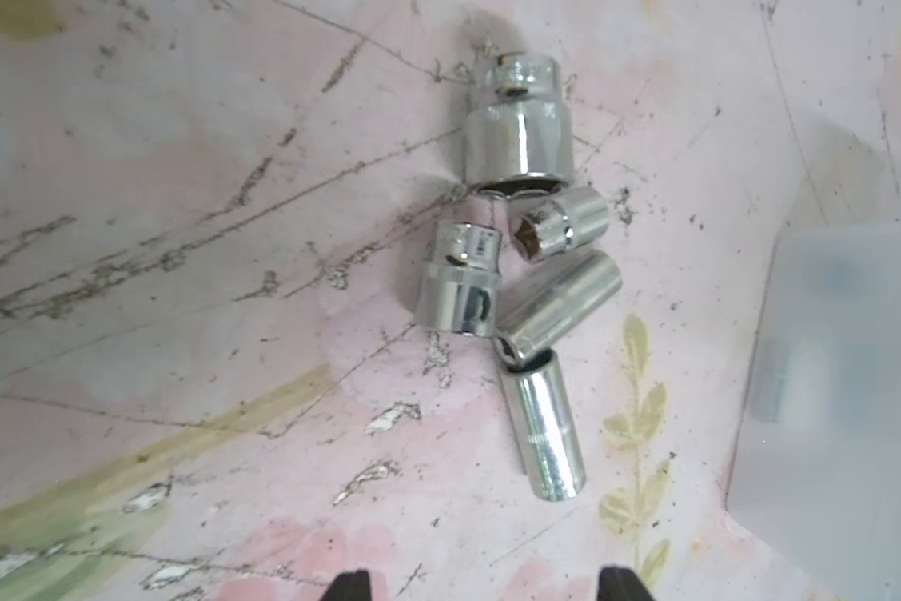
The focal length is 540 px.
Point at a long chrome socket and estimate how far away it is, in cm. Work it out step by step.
Position in the image: (587, 281)
Opposite edges: (498, 354), (611, 260)
Size in pixels = sqrt((611 - 498)^2 + (354 - 260)^2) = 147 px
Actual size ≈ 5.0 cm
Depth = focal length * actual size / size in pixels = 540 * 5.0 / 147 = 18.4 cm
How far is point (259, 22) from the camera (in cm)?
13.5
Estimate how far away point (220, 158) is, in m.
0.135
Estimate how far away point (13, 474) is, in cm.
12.1
